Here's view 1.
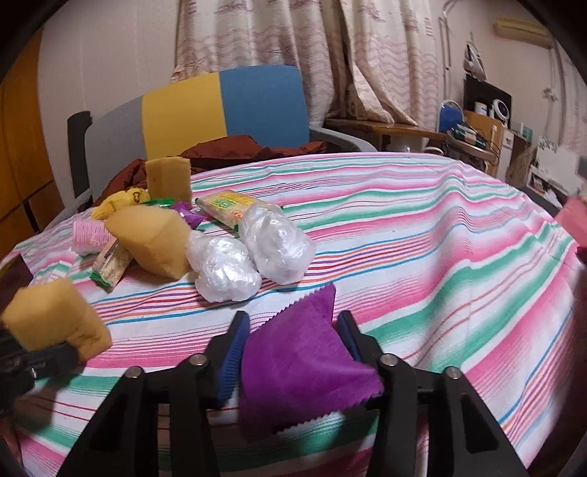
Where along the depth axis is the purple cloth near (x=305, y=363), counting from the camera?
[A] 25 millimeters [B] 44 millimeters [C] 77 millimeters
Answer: C
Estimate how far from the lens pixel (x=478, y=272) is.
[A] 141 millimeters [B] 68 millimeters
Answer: A
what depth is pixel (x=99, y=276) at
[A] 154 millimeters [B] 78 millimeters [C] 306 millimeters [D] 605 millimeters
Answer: A
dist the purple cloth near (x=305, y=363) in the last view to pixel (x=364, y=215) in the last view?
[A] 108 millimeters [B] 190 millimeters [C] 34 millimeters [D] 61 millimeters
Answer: B
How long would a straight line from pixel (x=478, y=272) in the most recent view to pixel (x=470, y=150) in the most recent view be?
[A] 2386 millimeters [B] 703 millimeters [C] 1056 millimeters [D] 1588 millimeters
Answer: D
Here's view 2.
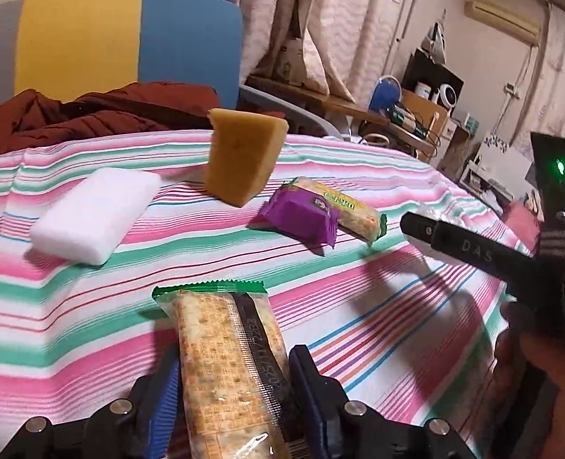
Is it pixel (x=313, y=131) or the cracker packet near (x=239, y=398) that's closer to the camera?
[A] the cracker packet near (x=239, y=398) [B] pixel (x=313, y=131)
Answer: A
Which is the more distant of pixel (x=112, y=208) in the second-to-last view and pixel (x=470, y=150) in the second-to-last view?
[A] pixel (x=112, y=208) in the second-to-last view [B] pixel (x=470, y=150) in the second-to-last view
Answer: B
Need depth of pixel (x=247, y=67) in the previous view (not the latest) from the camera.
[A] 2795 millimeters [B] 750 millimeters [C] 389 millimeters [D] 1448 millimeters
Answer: B
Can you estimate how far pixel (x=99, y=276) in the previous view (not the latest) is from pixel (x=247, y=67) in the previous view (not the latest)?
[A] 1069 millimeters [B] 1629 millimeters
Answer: A
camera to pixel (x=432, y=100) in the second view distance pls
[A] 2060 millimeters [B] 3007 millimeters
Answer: A
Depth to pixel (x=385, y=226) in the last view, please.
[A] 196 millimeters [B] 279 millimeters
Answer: B
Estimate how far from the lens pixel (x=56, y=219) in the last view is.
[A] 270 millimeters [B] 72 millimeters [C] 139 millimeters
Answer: C
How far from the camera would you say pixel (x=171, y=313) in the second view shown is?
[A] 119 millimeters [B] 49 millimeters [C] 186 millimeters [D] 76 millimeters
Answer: A
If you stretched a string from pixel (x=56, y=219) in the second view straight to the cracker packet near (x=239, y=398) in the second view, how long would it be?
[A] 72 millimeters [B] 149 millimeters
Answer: B
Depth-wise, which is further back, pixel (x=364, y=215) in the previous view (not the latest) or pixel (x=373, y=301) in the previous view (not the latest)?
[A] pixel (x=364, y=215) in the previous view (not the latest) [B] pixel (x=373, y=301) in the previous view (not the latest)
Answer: A
